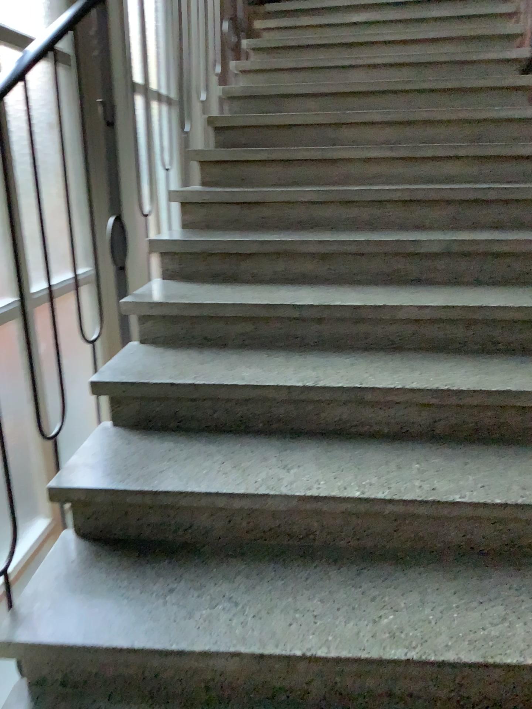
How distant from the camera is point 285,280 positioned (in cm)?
213

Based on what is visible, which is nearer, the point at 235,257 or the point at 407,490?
the point at 407,490

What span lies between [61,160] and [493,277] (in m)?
1.86

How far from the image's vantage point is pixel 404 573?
1.34 meters

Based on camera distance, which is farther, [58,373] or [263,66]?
[263,66]

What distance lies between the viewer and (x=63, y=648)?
45.8 inches

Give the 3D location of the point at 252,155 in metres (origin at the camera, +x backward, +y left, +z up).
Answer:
(-2.78, 0.06, 0.90)

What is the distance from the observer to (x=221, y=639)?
1.16 meters

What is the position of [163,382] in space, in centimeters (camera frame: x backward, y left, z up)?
(-166, 29, -10)

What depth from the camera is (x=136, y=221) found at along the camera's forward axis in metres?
2.36

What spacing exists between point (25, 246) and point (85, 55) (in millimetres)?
844

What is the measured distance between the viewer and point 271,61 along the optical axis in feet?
11.6

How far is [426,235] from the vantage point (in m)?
2.12

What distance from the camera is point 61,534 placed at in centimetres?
149

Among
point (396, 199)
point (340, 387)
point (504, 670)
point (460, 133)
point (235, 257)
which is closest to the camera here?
point (504, 670)

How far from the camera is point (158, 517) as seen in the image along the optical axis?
1437 millimetres

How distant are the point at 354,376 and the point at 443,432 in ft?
0.94

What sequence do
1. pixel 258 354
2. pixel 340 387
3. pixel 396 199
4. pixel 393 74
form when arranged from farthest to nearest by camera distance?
pixel 393 74
pixel 396 199
pixel 258 354
pixel 340 387

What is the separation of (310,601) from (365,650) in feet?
0.53

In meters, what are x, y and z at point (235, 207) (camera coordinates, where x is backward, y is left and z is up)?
(-2.40, 0.12, 0.57)

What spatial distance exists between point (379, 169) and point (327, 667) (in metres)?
2.00

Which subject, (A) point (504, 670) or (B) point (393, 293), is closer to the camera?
(A) point (504, 670)

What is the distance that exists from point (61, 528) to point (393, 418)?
0.93 meters
